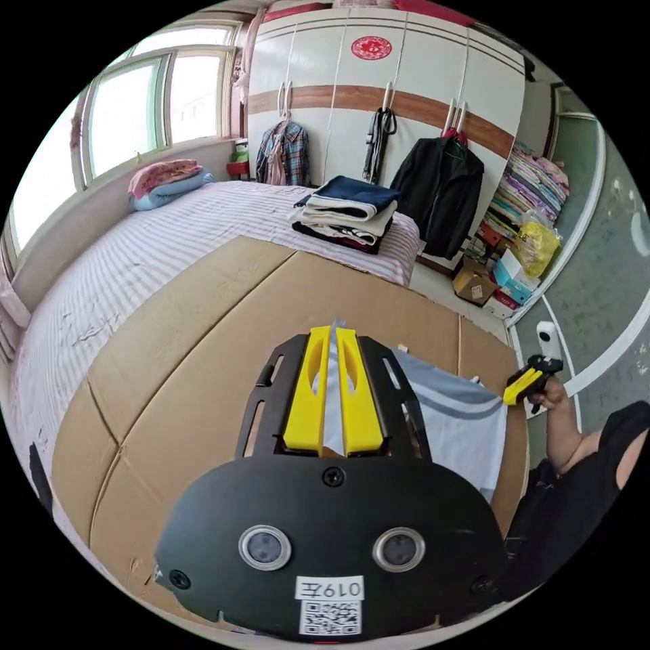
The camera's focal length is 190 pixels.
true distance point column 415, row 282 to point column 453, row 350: 153.8 cm
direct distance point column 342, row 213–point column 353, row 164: 161.0 cm
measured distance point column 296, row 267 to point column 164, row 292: 43.7 cm
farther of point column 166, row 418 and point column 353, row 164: Point column 353, row 164
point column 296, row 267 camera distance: 56.1 cm
